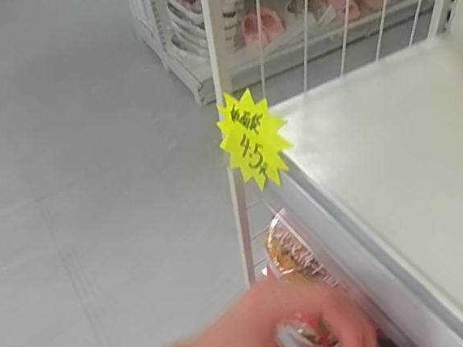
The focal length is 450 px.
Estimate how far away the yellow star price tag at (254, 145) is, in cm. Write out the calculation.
Endpoints: (248, 89), (248, 181)
Physical size ~ 8.9 cm
Apparent size = 181 - 89 = 92 px
Depth = focal length * physical size / apparent size = 450 * 8.9 / 92 = 43.5 cm
